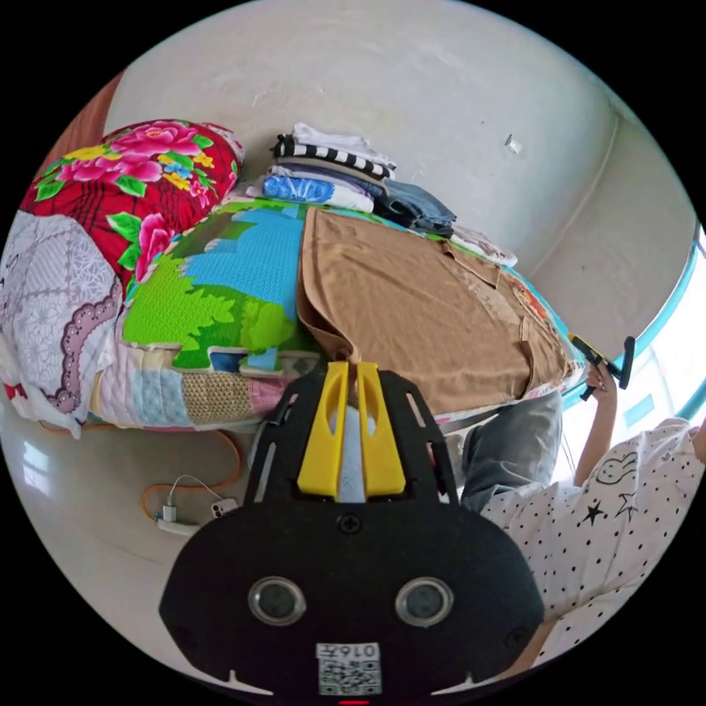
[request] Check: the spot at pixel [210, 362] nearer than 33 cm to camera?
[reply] yes
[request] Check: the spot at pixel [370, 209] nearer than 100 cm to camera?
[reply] yes
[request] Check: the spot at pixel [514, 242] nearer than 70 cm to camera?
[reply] no
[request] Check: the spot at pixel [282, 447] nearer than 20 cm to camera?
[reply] yes
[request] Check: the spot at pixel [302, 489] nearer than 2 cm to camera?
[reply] no
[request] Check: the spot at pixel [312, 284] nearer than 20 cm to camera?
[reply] no
